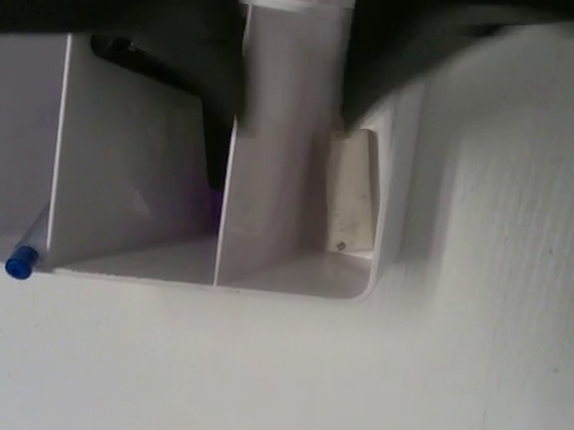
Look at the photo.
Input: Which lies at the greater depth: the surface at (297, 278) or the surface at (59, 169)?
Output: The surface at (297, 278), by depth.
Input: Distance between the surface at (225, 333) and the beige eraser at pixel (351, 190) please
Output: Around 10.3 cm.
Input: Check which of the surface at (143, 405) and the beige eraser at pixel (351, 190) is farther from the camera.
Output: Probably the surface at (143, 405).
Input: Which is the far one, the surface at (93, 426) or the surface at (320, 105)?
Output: The surface at (93, 426), I'd say.
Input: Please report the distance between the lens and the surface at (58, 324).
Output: It's 31.3 cm away.
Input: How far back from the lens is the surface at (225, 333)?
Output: Close to 27.6 cm.
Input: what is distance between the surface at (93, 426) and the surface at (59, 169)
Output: Around 20.5 cm, point to point.
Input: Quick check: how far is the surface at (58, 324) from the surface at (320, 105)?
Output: That's roughly 20.4 cm.
